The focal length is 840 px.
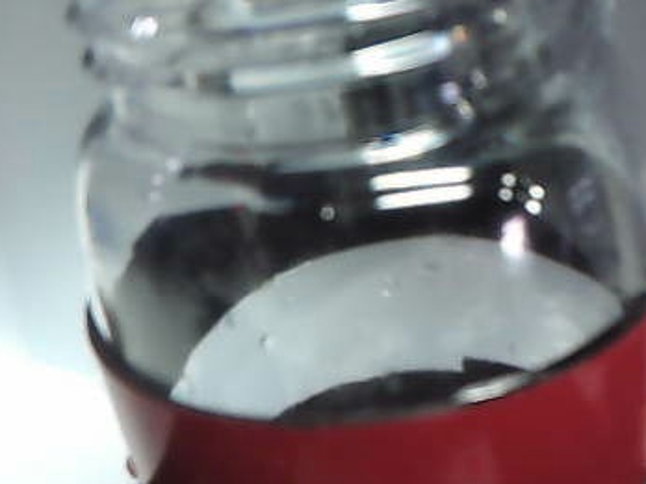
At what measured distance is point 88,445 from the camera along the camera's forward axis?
0.228m

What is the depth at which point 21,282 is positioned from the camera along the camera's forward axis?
0.206 m

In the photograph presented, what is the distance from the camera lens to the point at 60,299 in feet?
0.669

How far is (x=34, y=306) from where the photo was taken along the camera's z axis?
0.685 feet

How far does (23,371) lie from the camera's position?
0.743 feet

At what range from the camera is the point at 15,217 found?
0.195 meters

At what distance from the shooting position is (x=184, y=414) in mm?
68

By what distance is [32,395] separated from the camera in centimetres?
23.0

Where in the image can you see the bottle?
(387, 273)
